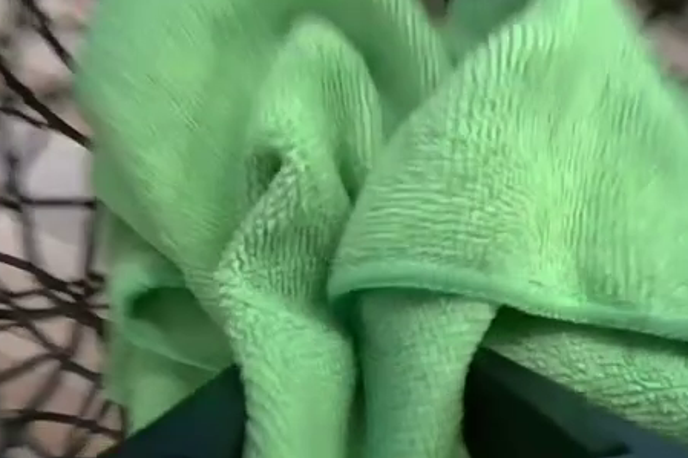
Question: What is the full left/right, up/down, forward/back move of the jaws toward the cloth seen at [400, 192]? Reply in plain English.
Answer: In the end effector's own frame, reaching the cloth seen at [400, 192] takes a move of 0.003m right, 0.038m up and 0.007m back.

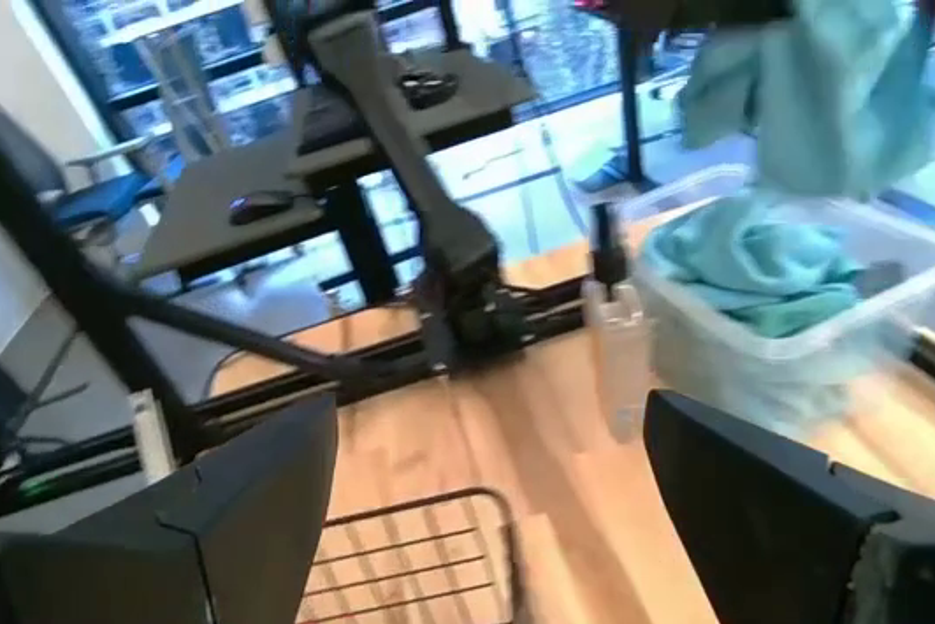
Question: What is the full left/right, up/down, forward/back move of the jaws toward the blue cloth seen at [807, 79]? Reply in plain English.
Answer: In the end effector's own frame, reaching the blue cloth seen at [807, 79] takes a move of 0.206m right, 0.069m up and 0.271m forward.

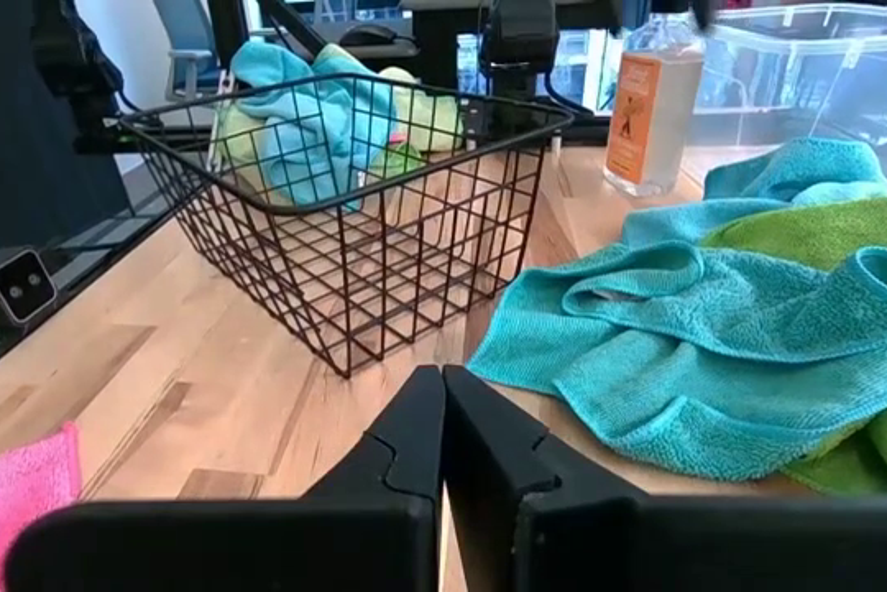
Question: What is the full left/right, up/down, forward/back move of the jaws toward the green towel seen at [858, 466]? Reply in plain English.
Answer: In the end effector's own frame, reaching the green towel seen at [858, 466] takes a move of 0.198m right, 0.100m down and 0.101m forward.

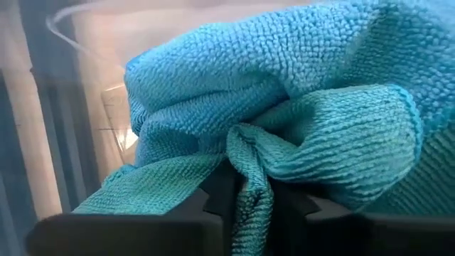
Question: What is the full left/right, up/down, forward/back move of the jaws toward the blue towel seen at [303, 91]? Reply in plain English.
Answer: In the end effector's own frame, reaching the blue towel takes a move of 0.016m right, 0.041m up and 0.018m back.

